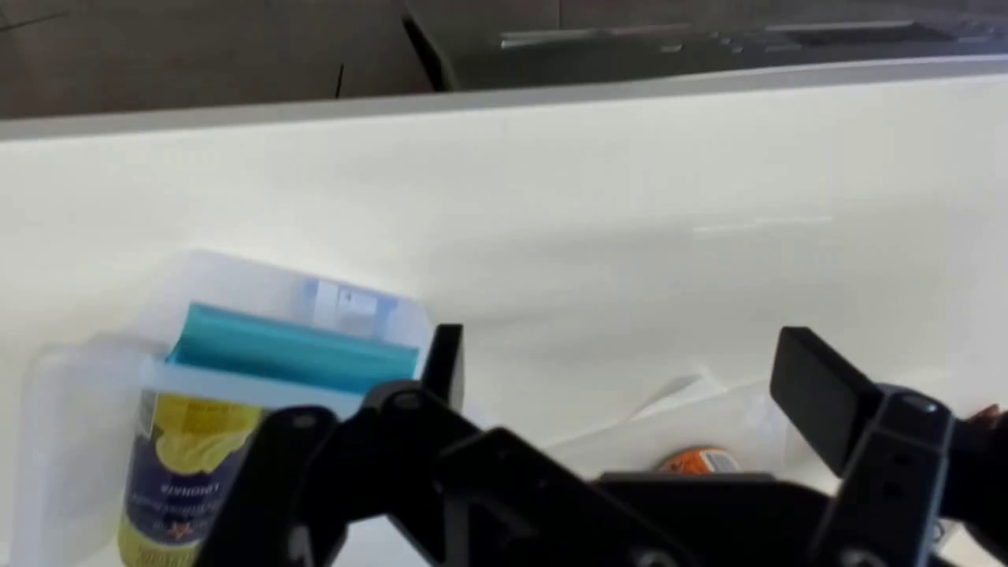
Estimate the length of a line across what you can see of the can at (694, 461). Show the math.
True size ≈ 5.9 cm
Endpoints: (659, 464), (734, 458)
Apparent size = √((734 − 659)² + (464 − 458)²) = 75 px
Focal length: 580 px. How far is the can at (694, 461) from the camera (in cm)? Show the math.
Depth = focal length × true size ÷ apparent size = 580 × 5.9 ÷ 75 = 45.6 cm
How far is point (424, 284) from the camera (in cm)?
33.5
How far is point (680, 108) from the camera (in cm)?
31.7
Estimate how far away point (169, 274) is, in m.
0.300
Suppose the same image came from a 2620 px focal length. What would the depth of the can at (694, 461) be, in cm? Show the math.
Depth = focal length × true size ÷ apparent size = 2620 × 5.9 ÷ 75 = 206.1 cm
